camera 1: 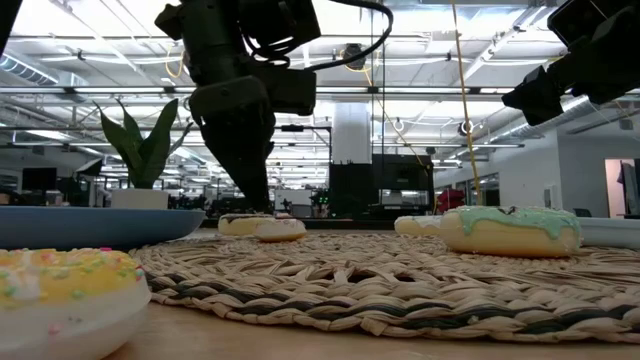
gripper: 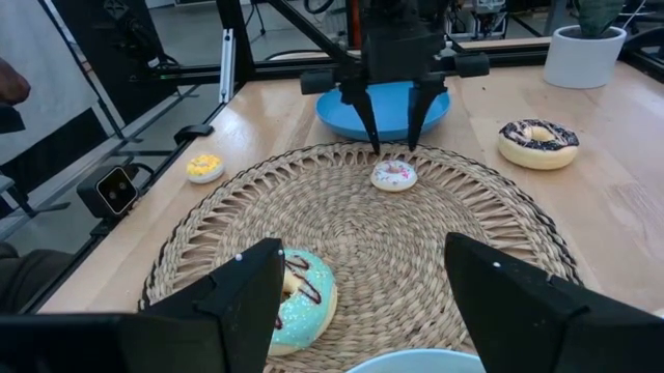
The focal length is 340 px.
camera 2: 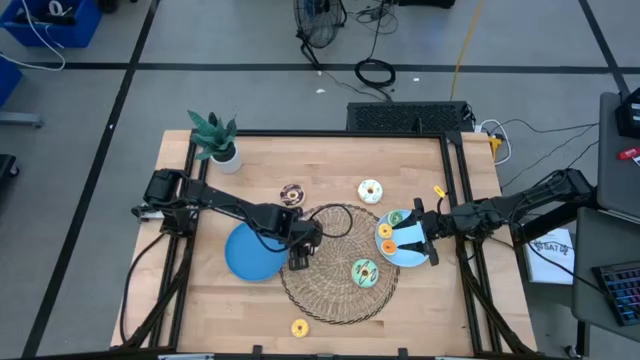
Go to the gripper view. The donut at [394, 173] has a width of 4.9 centimeters.
